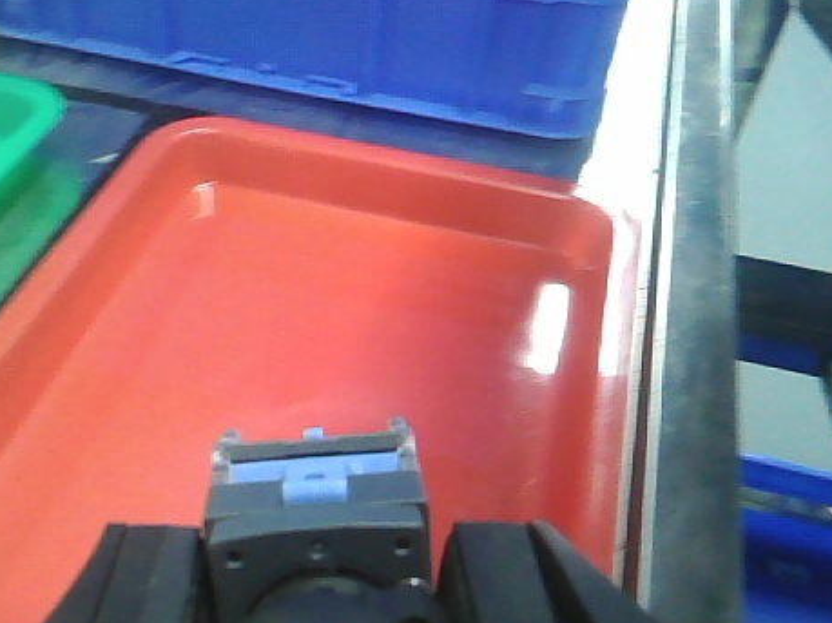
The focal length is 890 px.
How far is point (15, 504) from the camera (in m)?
0.353
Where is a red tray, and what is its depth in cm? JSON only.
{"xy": [265, 281], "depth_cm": 44.7}
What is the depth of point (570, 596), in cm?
9.7
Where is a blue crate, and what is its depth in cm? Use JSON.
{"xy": [475, 35], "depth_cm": 51.6}
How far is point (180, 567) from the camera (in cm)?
10.4
